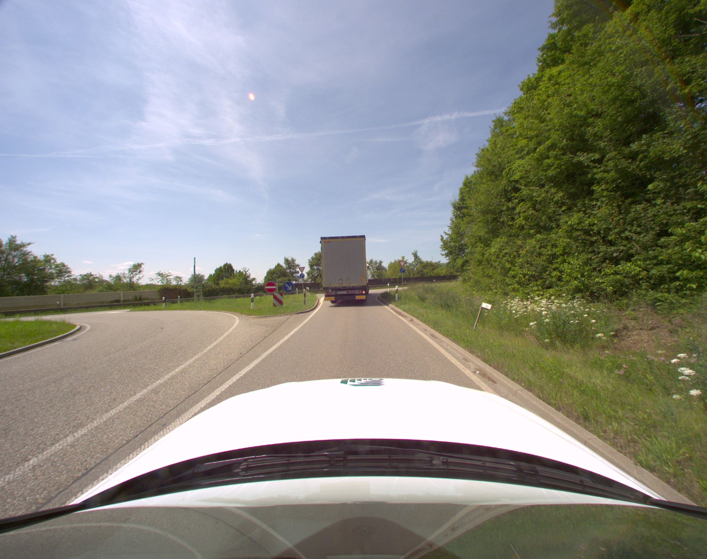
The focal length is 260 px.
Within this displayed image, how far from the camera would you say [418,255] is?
6948cm

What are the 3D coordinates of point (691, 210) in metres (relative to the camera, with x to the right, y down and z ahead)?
(7.64, -1.53, 6.07)

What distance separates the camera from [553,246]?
9615 mm

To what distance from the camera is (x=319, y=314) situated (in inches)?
473

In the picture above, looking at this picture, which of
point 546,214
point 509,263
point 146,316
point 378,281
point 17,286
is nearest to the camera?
point 546,214

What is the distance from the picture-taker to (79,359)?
5.77 meters

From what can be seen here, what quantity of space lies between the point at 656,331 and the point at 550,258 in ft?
16.1

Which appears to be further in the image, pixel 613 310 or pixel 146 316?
pixel 146 316

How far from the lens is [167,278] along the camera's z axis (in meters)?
42.6

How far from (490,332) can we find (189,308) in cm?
2080

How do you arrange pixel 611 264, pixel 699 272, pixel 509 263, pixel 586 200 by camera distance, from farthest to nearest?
pixel 509 263 → pixel 586 200 → pixel 611 264 → pixel 699 272

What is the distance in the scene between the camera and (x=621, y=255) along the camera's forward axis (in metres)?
7.15

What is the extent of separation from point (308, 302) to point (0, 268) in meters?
48.3

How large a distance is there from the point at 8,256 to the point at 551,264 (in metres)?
55.8

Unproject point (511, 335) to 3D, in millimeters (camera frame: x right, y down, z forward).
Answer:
(4087, 1518, 7070)

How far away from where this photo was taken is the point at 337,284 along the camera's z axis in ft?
49.0

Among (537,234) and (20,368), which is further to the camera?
(537,234)

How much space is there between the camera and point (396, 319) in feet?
31.6

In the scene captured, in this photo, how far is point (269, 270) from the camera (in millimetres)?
62564

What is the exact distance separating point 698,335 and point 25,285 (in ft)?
185

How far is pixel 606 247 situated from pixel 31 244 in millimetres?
56988

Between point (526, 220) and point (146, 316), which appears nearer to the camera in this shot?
point (526, 220)

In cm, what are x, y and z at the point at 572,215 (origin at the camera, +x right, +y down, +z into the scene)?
(692, -199, 855)
